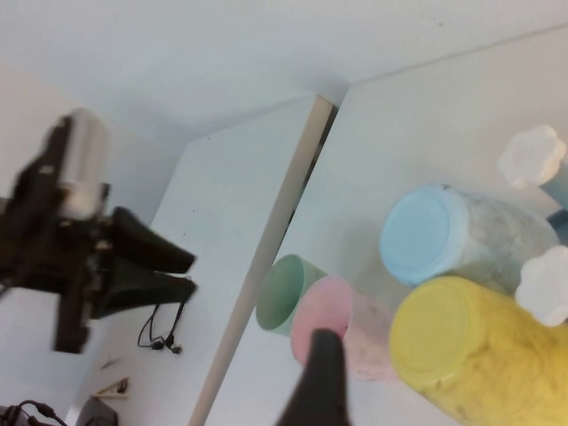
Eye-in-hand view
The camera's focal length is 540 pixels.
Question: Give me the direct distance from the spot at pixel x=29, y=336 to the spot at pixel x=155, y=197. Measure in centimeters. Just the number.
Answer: 44.0

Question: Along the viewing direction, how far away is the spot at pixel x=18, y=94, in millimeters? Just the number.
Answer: 1206

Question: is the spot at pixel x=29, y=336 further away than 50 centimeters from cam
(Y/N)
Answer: Y

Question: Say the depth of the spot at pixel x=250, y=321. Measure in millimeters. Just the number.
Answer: 704

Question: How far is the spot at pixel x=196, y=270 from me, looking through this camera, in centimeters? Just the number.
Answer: 95.1

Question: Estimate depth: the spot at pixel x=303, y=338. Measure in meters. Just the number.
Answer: 0.445

